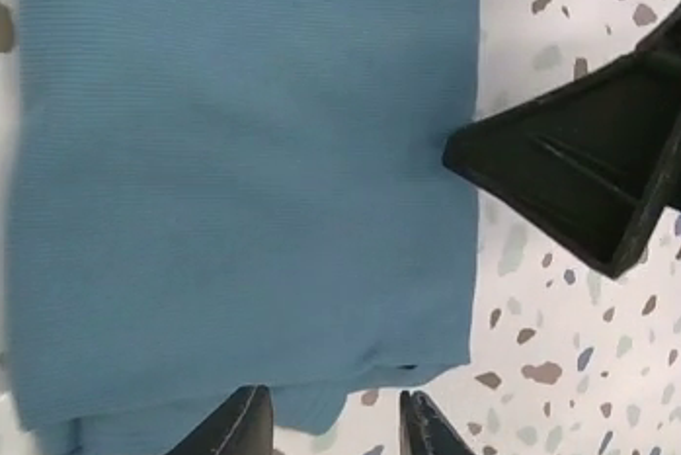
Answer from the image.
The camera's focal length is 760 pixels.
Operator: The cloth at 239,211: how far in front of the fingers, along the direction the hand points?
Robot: Approximately 119 mm.
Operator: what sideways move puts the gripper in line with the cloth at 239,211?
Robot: Close to 40 mm left.
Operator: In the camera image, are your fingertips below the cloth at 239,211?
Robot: Yes.
